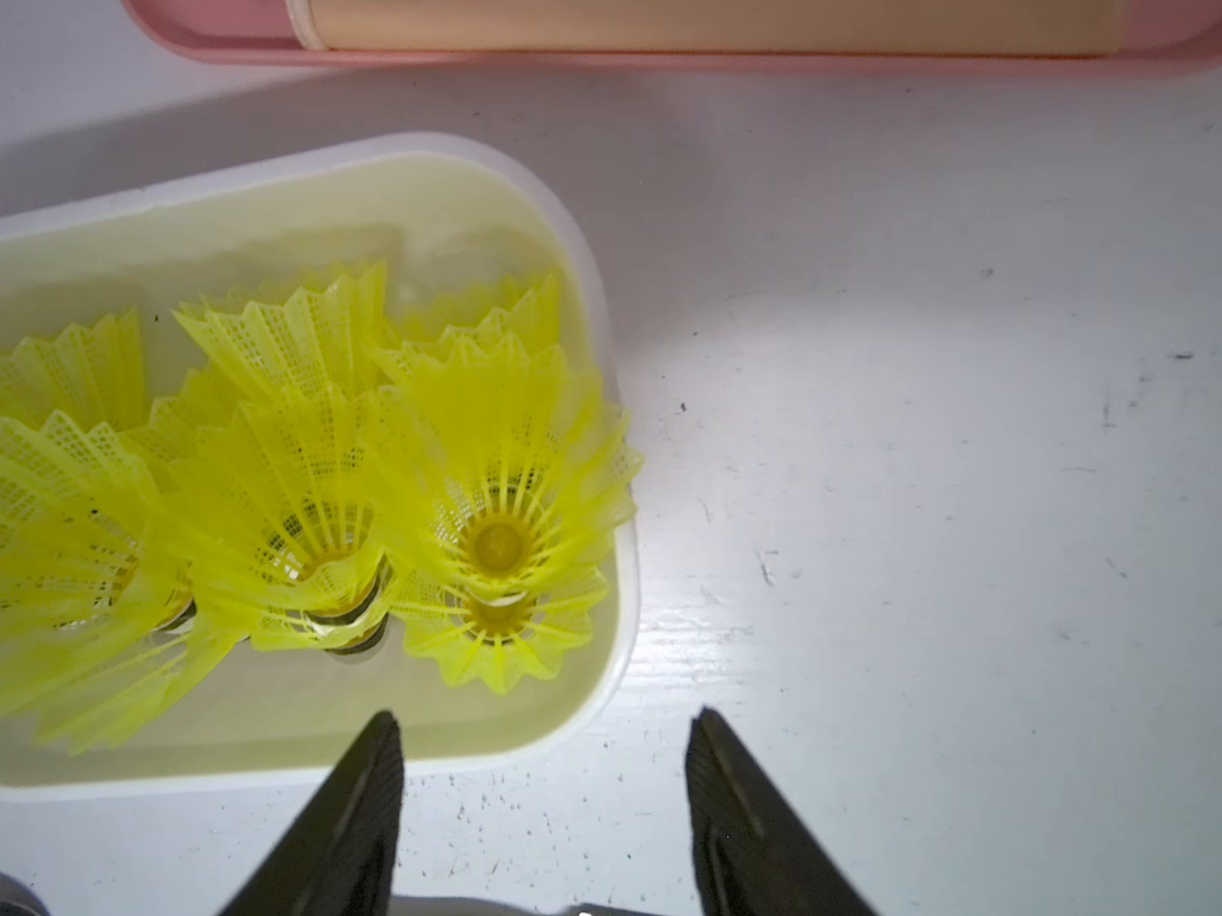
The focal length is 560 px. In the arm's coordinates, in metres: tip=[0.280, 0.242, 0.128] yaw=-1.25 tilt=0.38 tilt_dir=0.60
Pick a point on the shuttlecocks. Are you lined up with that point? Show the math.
Shuttlecocks: at (490, 534)
Going straight down, the gripper lands at: (560, 609)
Offset right in the image ≈ -0.018 m
Offset up in the image ≈ 0.019 m
Image right, in the arm's axes = (cos(yaw), sin(yaw)) = (cos(-1.25), sin(-1.25)) = (0.315, -0.949)
Image up, in the arm's axes = (-sin(yaw), cos(yaw)) = (0.949, 0.315)
Move = offset right × image right + offset up × image up = -0.018 × (0.315, -0.949) + 0.019 × (0.949, 0.315) = (0.012, 0.023) m
Goal = tip + move = (0.280, 0.242) + (0.012, 0.023) = (0.292, 0.265) m
Length of the move = √(0.012² + 0.023²) = 0.026 m
Lined up (within 0.02 m)? 0.026 ≥ 0.02, so no
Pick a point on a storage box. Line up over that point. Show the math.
Storage box: at (432, 147)
Going straight down, the gripper lands at: (560, 609)
Offset right in the image ≈ -0.034 m
Offset up in the image ≈ 0.111 m
Image right, in the arm's axes = (cos(yaw), sin(yaw)) = (cos(-1.25), sin(-1.25)) = (0.315, -0.949)
Image up, in the arm's axes = (-sin(yaw), cos(yaw)) = (0.949, 0.315)
Move = offset right × image right + offset up × image up = -0.034 × (0.315, -0.949) + 0.111 × (0.949, 0.315) = (0.095, 0.067) m
Goal = tip + move = (0.280, 0.242) + (0.095, 0.067) = (0.375, 0.309) m
Length of the move = √(0.095² + 0.067²) = 0.116 m
Lined up already (within 0.02 m)? 0.116 ≥ 0.02, so no
